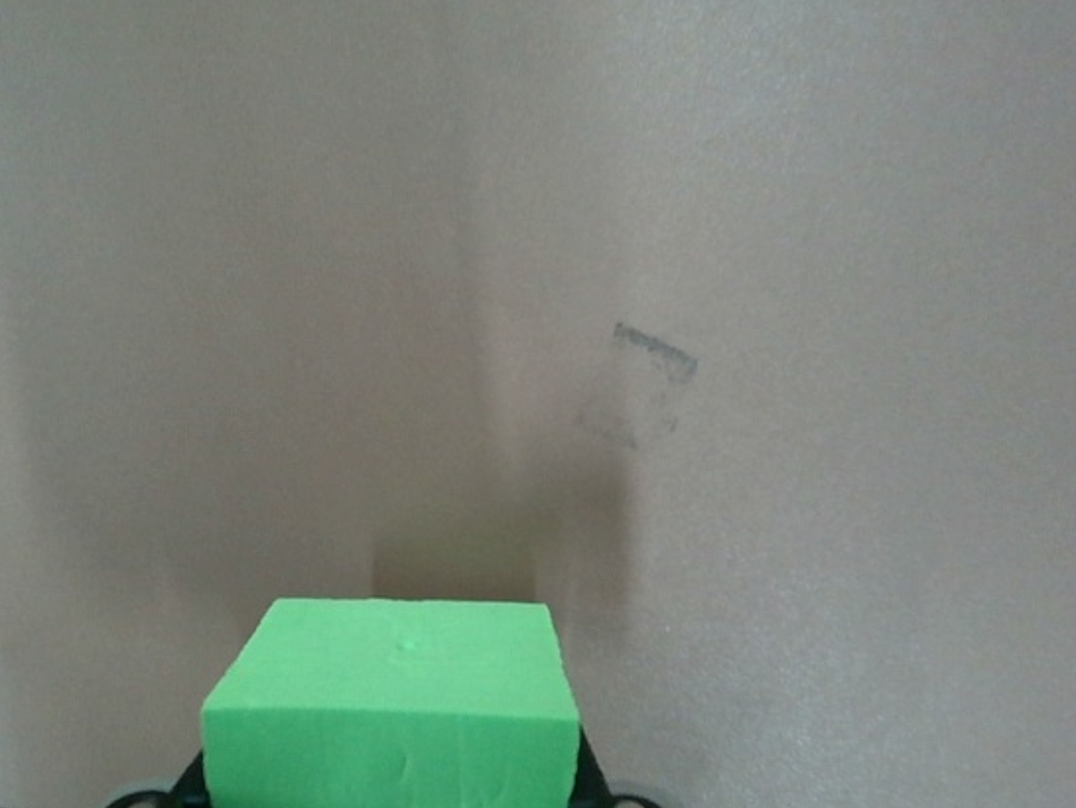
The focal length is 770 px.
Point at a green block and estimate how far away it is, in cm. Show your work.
Location: (391, 741)
Edge pixels: (205, 771), (574, 771)
Size in the image = 574 - 205 = 369 px
Physical size ≈ 5.7 cm
Distance from the camera = focal length × physical size / size in the image = 770 × 5.7 / 369 = 11.9 cm
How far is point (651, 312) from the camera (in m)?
0.17
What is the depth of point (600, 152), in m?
0.16
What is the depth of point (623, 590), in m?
0.18
